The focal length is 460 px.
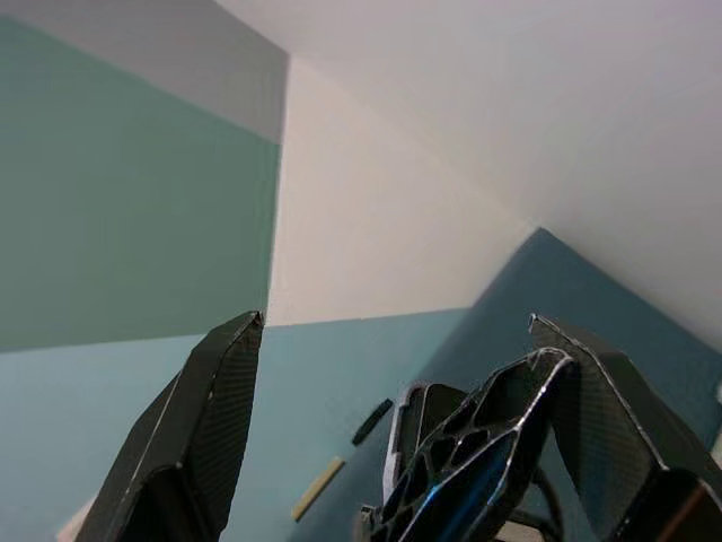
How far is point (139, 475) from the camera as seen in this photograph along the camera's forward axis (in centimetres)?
6.3

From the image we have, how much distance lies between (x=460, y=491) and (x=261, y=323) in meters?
0.055

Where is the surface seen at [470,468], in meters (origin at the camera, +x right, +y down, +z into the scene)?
(0.020, 0.039, 0.084)

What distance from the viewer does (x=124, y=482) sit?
6.3 centimetres

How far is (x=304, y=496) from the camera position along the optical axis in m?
0.858

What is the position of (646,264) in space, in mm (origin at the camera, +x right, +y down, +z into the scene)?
(535, 8, 846)

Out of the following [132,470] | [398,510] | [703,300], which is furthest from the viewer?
[703,300]

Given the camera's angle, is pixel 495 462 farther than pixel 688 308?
No

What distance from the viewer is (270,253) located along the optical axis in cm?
98.2

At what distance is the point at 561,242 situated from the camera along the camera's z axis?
0.948 meters

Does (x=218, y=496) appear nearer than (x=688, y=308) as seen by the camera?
Yes

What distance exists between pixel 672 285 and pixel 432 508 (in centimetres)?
94.1

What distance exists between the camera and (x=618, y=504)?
7.1 centimetres

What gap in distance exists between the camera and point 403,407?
7.68 inches

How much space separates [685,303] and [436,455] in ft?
3.149

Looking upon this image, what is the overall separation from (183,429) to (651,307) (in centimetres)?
102.7

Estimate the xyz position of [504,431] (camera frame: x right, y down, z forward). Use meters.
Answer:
(0.026, 0.031, 0.083)

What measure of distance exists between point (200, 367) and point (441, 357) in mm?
840

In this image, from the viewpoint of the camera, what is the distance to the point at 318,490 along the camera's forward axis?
0.863 metres

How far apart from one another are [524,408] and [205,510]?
0.060 metres

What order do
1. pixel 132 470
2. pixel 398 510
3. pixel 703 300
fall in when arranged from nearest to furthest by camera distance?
1. pixel 132 470
2. pixel 398 510
3. pixel 703 300

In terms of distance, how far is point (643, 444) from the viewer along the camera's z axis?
0.067 m

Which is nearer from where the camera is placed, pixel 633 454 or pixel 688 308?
pixel 633 454
